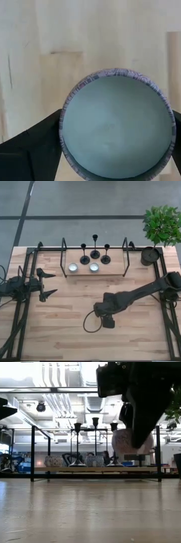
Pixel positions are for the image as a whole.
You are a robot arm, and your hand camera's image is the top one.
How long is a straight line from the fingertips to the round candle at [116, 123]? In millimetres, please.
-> 23 millimetres
